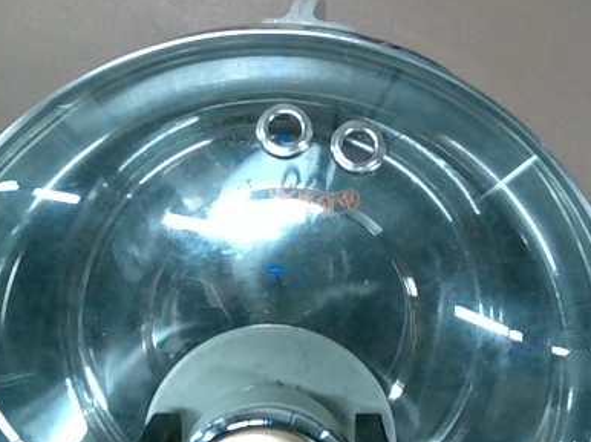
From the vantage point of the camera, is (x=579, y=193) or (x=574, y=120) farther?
(x=574, y=120)

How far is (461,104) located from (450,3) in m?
0.16

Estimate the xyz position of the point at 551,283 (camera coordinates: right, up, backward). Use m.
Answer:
(0.080, -0.020, -0.184)

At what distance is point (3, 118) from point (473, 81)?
252mm

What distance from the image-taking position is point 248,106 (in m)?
0.18

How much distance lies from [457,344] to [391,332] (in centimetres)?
2.2

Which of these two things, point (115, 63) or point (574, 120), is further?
point (574, 120)

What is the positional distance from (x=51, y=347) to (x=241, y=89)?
104mm

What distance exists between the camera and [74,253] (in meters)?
0.19

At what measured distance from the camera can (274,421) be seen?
136 mm

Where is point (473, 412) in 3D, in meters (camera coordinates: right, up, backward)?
(0.059, -0.063, -0.194)

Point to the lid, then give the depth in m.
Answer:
(270, 216), 0.187 m

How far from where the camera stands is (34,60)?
1.030 ft

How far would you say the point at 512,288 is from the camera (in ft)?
0.62

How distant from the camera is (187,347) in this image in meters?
0.19

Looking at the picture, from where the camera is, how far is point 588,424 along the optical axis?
189 millimetres

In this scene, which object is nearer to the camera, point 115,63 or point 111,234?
point 115,63

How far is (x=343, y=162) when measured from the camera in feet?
0.60
